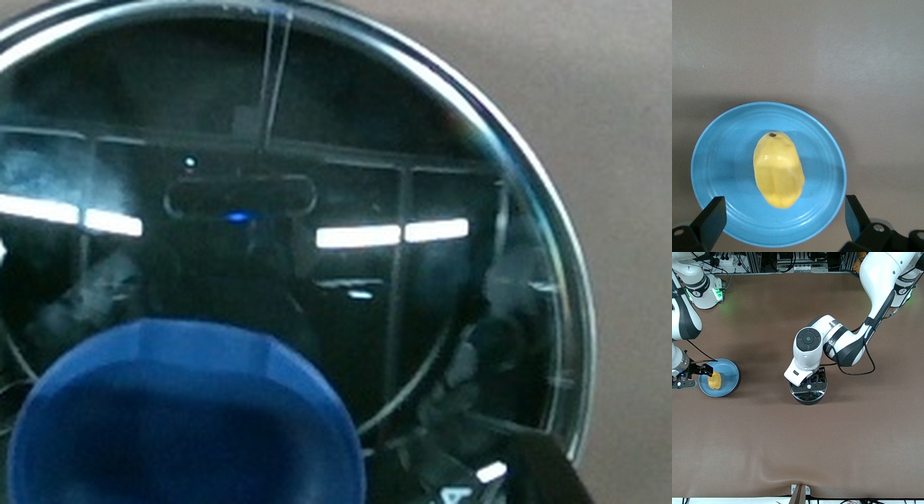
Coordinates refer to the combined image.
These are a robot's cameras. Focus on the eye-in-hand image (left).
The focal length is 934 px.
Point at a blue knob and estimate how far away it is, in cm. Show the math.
Location: (186, 471)
Endpoints: (7, 451), (366, 499)
Size in pixels = sqrt((366 - 7)**2 + (499 - 451)**2) = 362 px
Actual size ~ 6.1 cm
Depth = focal length * actual size / size in pixels = 934 * 6.1 / 362 = 15.7 cm
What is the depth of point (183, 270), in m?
0.21
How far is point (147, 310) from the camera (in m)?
0.21
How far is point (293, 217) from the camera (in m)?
0.21
